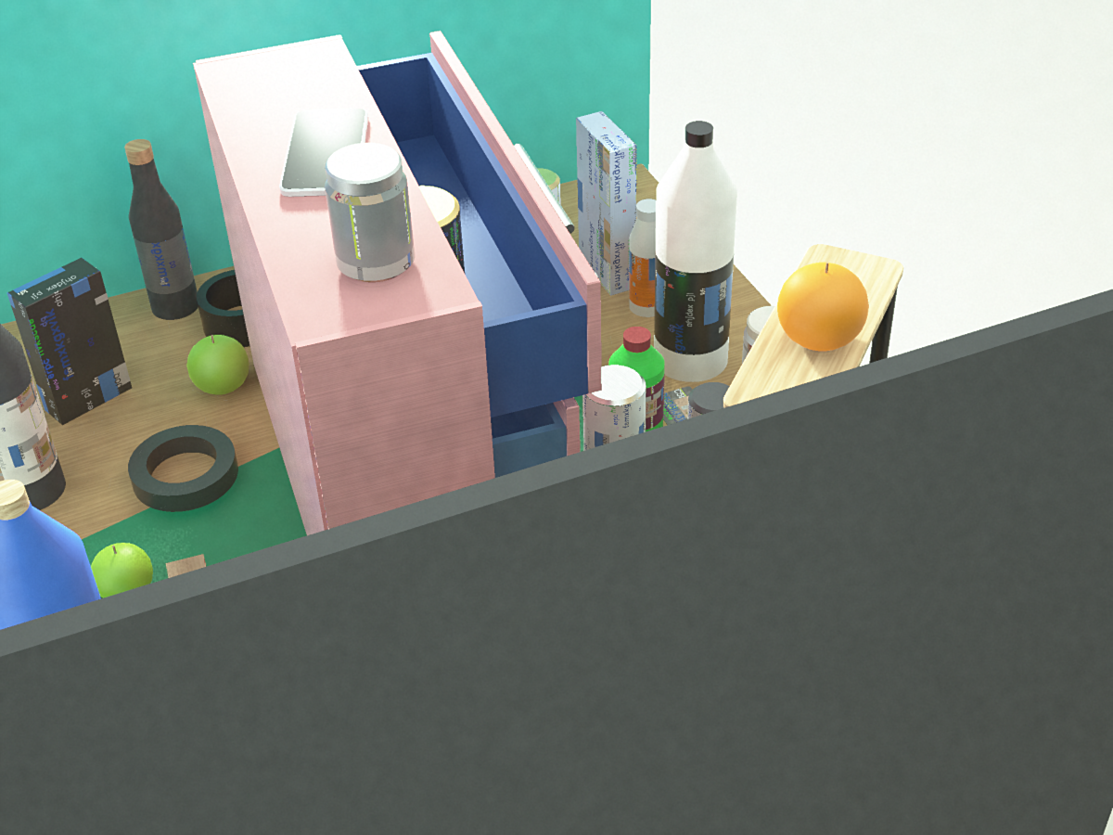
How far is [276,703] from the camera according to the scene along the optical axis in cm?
92.8

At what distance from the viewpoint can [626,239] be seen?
186.4cm

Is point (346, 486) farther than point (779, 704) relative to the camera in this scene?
Yes

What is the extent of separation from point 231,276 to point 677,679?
3.303 ft

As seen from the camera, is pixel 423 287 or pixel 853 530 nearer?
pixel 853 530

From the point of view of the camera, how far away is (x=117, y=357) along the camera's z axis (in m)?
1.757

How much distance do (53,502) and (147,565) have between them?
7.78 inches

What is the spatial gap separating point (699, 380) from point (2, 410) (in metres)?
0.767

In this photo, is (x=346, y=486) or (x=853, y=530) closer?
(x=853, y=530)

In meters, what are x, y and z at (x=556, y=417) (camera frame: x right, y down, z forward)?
(0.000, 0.000, 1.370)

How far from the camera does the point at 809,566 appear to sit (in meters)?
1.062

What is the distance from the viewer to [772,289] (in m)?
3.191

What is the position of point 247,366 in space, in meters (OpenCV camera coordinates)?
(-0.360, -0.059, 1.766)

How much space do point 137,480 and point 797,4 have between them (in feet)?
10.029

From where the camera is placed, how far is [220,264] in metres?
1.973

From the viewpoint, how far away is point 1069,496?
1.141 meters

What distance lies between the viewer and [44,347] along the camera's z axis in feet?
5.504
